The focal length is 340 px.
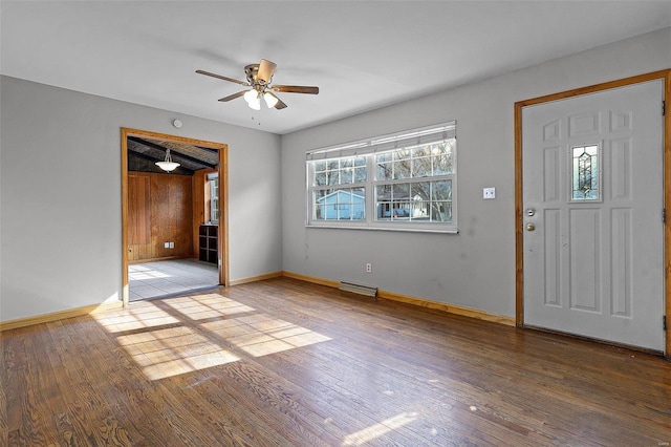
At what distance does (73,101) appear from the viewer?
3734 mm

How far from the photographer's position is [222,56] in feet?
9.64

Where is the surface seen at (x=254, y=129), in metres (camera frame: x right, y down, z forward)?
(-1.32, -1.52, 5.48)

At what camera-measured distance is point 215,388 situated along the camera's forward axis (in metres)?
2.16

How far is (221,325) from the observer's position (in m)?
3.38

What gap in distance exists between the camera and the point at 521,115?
3.25 meters

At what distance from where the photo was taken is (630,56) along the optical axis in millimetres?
2688

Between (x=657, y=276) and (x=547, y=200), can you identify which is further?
(x=547, y=200)

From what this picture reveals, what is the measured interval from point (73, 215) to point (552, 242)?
16.1ft

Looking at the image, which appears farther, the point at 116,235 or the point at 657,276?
the point at 116,235

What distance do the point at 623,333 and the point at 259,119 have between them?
4.71 meters

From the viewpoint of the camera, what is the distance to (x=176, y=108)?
4.41m

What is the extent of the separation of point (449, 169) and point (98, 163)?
159 inches

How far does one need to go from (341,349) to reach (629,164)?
2.74 m

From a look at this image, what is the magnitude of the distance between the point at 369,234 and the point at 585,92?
2.73 metres

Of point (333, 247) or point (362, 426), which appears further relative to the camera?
point (333, 247)

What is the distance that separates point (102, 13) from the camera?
7.60 ft

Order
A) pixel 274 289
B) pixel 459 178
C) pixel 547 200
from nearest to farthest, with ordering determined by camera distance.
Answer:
1. pixel 547 200
2. pixel 459 178
3. pixel 274 289

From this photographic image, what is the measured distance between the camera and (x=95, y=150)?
3.90m

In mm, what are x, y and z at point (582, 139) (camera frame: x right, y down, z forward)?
(2123, -726, 2910)

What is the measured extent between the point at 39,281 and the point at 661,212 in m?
5.66

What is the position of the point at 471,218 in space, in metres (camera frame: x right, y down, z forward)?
(1.45, -0.05, 3.62)

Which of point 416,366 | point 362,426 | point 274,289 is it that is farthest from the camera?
point 274,289
